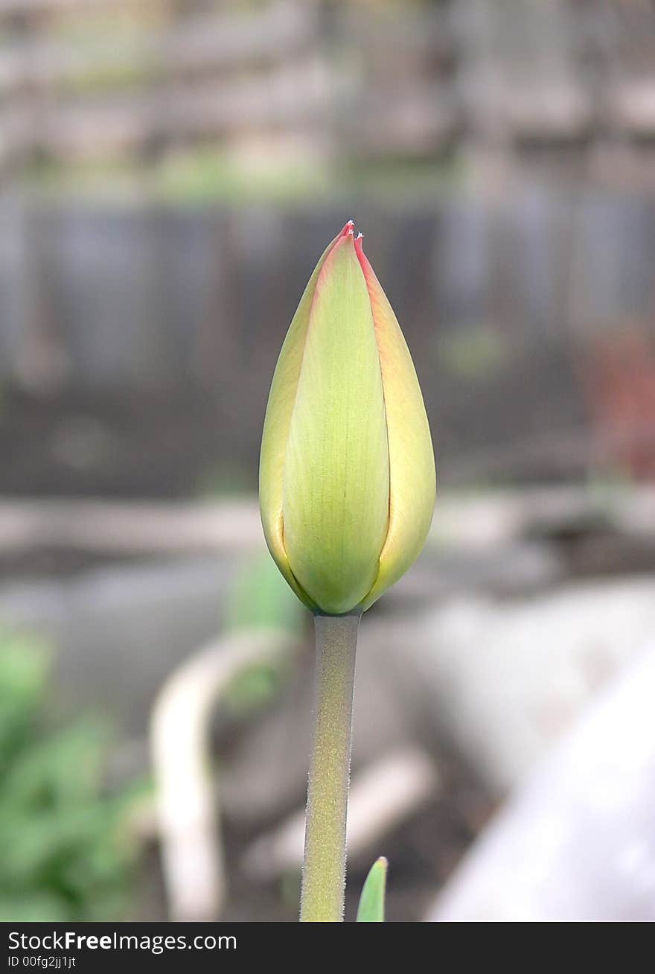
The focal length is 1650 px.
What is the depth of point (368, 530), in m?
0.231
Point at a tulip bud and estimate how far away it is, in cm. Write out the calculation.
Location: (344, 440)
Edge pixels: (341, 613), (350, 221)
Size in the image = √((350 − 341)² + (613 − 221)²) = 392 px
True size ≈ 5.4 cm
Depth = focal length × true size ÷ size in the image = 1650 × 5.4 ÷ 392 = 22.7 cm
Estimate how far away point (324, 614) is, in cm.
23.2
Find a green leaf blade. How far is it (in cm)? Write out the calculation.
Location: (374, 894)
Edge pixels: (368, 922), (382, 856)
Size in the image = √((382 − 368)² + (922 − 856)²) = 67 px
True size ≈ 1.0 cm
Depth = focal length × true size ÷ size in the image = 1650 × 1.0 ÷ 67 = 24.6 cm
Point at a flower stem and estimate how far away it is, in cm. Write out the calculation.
Location: (329, 771)
Edge pixels: (320, 920), (338, 616)
Size in the image = √((338 − 320)² + (920 − 616)²) = 305 px
True size ≈ 4.2 cm
Depth = focal length × true size ÷ size in the image = 1650 × 4.2 ÷ 305 = 22.7 cm
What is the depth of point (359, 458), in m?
0.229
